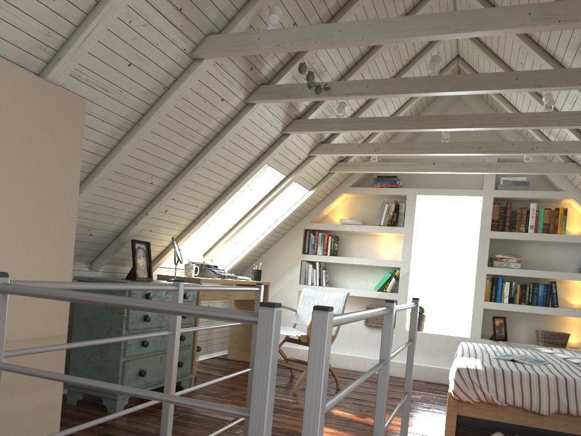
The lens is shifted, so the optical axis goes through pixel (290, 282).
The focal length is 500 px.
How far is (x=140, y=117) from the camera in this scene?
2.50 meters

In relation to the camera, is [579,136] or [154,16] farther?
[579,136]

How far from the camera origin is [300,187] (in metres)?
4.76

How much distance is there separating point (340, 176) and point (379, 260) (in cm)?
91

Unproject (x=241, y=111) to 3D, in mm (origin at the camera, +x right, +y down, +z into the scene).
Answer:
(-290, -1023, 2982)

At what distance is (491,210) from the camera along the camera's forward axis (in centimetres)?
462

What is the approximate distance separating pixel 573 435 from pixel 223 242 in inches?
118

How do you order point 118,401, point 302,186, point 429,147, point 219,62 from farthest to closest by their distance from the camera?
point 302,186 > point 429,147 > point 118,401 > point 219,62

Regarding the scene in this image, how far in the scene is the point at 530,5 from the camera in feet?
6.09

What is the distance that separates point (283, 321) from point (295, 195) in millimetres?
1364

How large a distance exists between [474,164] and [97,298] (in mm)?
3863

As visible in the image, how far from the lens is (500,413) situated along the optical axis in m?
2.90

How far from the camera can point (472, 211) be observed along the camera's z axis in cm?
495

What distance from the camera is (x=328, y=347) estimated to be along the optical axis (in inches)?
35.1

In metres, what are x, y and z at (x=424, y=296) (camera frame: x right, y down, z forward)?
(1.39, 0.14, 5.17)

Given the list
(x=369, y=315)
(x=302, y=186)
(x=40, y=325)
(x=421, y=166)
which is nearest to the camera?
(x=369, y=315)

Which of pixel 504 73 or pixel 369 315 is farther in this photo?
pixel 504 73

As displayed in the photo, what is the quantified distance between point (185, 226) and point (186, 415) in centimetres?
146

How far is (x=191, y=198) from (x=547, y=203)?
3302mm

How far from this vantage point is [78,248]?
3.12 meters

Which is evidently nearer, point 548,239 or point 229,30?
point 229,30

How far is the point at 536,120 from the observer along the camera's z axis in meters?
2.93

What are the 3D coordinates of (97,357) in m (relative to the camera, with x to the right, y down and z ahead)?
(-1.12, 0.43, 2.91)
